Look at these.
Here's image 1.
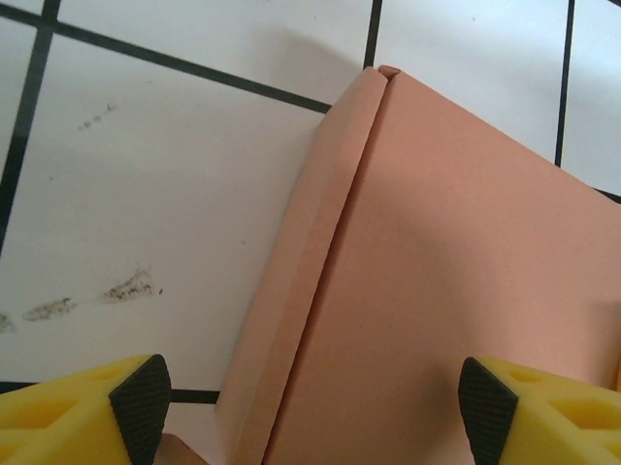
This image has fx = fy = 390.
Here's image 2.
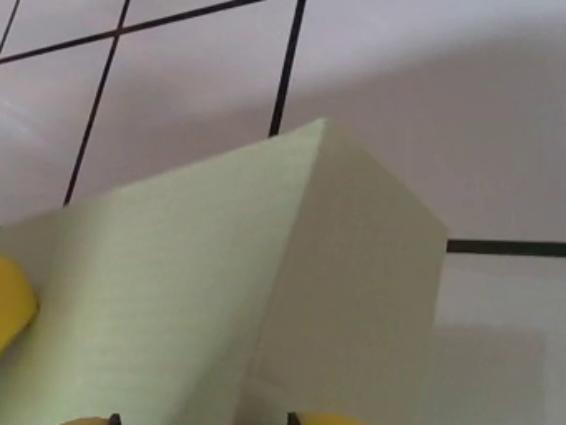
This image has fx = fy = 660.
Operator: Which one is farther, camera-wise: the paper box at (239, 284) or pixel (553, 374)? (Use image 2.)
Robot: It's pixel (553, 374).
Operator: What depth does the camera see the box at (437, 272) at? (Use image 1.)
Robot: Around 0.098 metres.
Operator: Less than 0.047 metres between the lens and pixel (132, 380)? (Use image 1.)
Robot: No
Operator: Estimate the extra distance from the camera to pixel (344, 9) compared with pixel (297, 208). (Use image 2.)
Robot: About 0.121 metres further away.
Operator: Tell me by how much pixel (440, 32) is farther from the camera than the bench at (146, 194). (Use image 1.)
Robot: Roughly 0.040 metres farther from the camera.
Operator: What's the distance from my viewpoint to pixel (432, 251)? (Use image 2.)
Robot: 0.130 metres from the camera.
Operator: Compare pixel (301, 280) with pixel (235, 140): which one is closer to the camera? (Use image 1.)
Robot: Should be pixel (301, 280).
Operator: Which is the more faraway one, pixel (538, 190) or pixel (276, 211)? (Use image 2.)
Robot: I'd go with pixel (538, 190).
